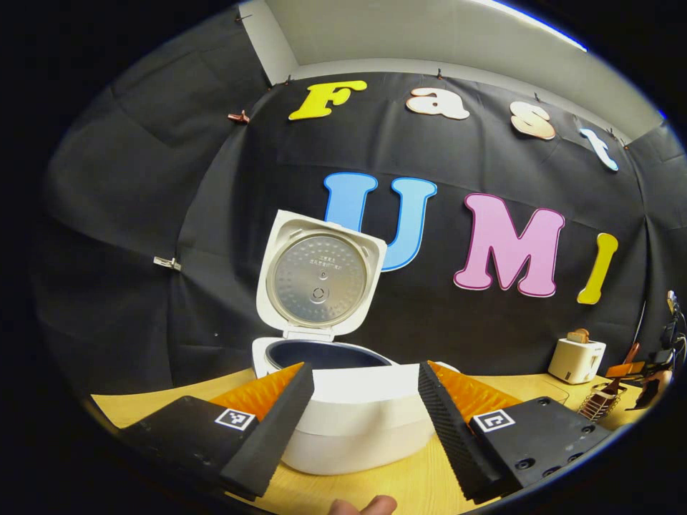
Between the surface at (278, 167) and the surface at (290, 259), which is nearer the lens?
a) the surface at (278, 167) b) the surface at (290, 259)
b
Range to the surface at (442, 268)?
a) 1408 mm b) 2181 mm c) 587 mm d) 909 mm
c
what's the gap in depth from the surface at (359, 300) to the surface at (412, 234)
a) 132 mm b) 459 mm c) 246 mm
a
Estimate, in the real 3D scene, the distance from the surface at (359, 300) to the surface at (259, 301).
a) 129 mm b) 334 mm c) 80 mm d) 207 mm
d
What depth does the camera see the surface at (237, 199) at?
a) 1359 mm b) 2354 mm c) 784 mm d) 452 mm
c
Compute the depth of the surface at (259, 301) in camera coordinates.
a) 386 mm b) 229 mm
a
